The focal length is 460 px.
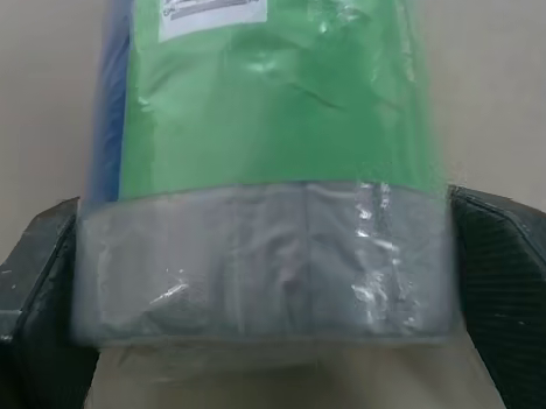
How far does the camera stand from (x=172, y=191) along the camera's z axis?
6.6cm

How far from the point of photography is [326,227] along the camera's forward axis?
65mm

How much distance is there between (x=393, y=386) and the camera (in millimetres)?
87

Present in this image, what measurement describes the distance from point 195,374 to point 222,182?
0.038 metres

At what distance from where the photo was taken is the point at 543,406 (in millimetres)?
69

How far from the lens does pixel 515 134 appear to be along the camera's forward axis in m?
0.100

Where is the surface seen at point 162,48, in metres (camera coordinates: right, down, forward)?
(-0.017, -0.024, 0.068)

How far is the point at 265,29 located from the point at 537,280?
54mm

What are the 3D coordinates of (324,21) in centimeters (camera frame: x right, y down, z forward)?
(0.8, -2.7, 6.7)

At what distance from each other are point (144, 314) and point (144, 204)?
1.5 centimetres

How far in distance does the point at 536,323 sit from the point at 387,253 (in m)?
0.025

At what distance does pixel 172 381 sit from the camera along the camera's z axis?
8.1 centimetres

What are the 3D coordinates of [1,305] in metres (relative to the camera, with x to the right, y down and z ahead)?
(-0.037, 0.014, 0.061)

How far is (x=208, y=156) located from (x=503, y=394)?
0.059m

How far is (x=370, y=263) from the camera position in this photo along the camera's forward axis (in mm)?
64

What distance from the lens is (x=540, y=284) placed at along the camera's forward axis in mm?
69

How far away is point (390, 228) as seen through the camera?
66mm

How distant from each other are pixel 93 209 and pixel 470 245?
63 mm
